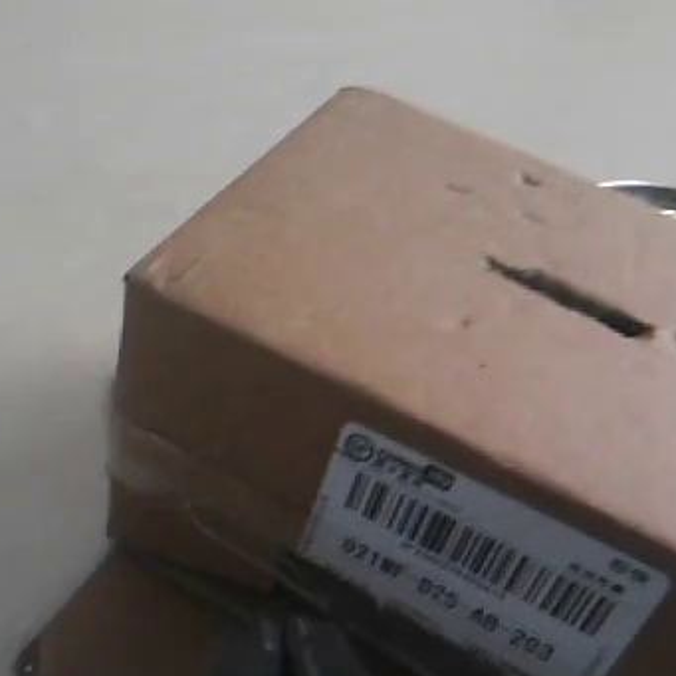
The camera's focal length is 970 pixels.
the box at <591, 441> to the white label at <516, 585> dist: 3.6 cm
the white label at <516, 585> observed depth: 21.9 cm
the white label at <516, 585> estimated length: 7.5 cm
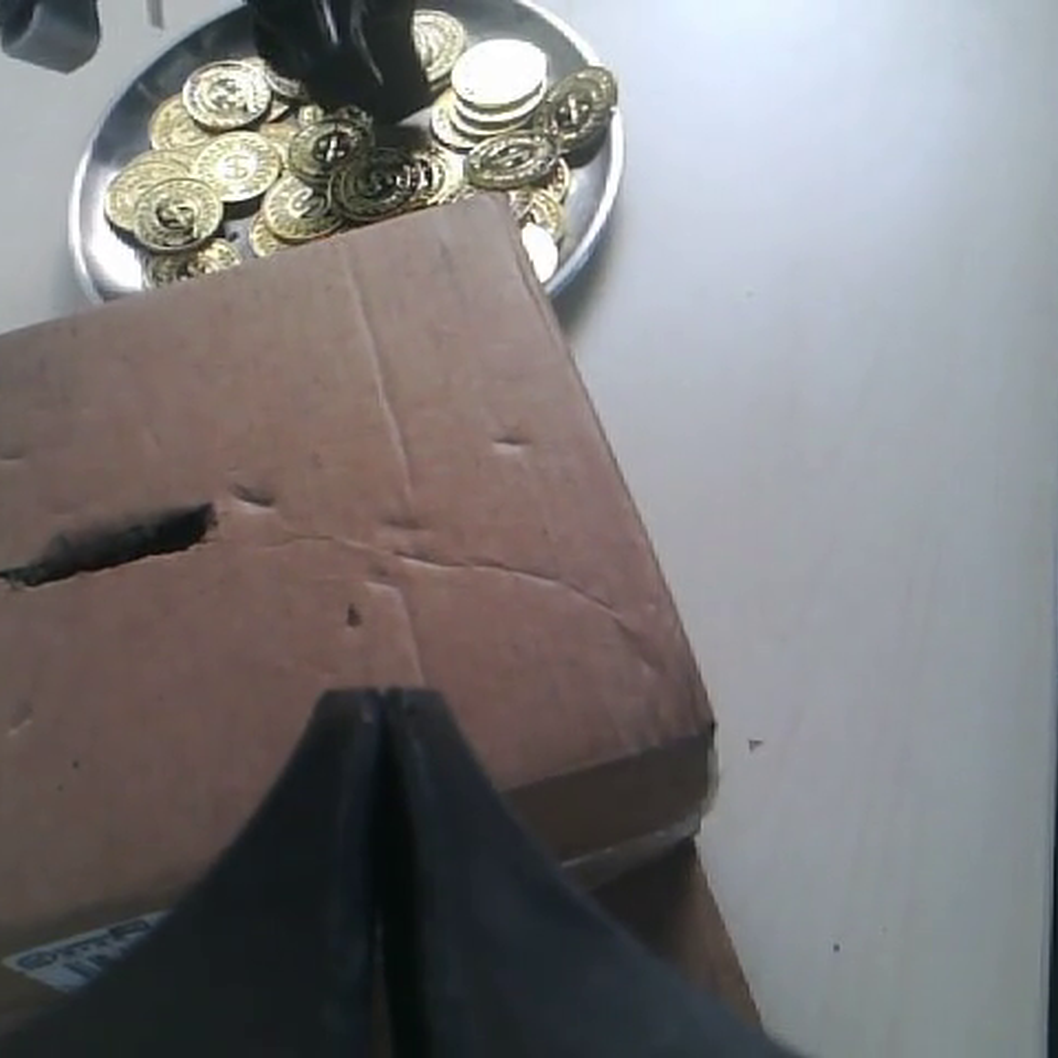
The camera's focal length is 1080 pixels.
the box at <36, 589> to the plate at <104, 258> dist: 21.4 cm
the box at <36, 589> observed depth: 22.0 cm
